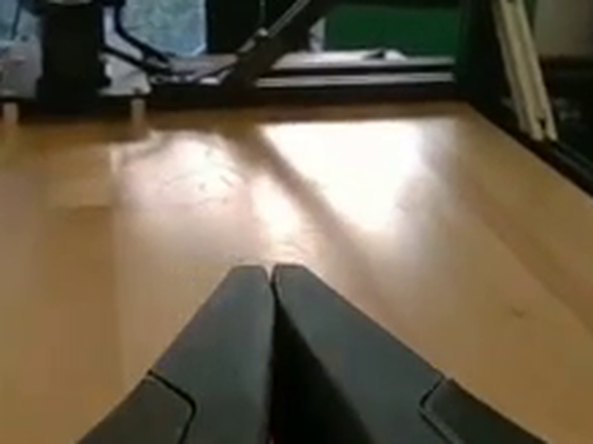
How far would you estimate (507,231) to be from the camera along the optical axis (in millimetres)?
571

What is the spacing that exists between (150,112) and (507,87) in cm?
31.3

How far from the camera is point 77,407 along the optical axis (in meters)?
0.384

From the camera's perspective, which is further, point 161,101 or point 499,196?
point 161,101

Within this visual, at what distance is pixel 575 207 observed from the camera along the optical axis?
0.614 meters

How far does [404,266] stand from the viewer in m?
0.520

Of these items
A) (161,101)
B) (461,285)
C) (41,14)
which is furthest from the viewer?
(161,101)

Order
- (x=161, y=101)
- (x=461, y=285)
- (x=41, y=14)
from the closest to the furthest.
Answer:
(x=461, y=285) → (x=41, y=14) → (x=161, y=101)

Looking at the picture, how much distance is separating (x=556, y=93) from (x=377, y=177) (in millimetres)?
280

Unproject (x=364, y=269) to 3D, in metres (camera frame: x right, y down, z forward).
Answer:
(0.036, 0.026, 0.513)

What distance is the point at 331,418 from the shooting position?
0.256 feet

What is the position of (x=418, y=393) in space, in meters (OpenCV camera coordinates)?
(0.009, 0.014, 0.074)

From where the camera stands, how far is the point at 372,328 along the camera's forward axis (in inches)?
3.44

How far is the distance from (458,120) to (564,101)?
0.133 metres

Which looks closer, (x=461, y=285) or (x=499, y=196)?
(x=461, y=285)

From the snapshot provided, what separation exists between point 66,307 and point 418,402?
0.404 metres

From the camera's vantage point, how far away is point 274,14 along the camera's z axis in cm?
115.0

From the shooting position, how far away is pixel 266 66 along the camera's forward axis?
0.771 meters

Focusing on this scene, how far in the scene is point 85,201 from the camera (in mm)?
574

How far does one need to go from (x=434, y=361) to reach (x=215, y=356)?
36.8 centimetres

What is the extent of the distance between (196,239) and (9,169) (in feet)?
0.570

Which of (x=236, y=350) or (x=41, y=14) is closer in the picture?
(x=236, y=350)

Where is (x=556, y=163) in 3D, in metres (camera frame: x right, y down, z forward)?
(0.193, -0.046, 0.692)
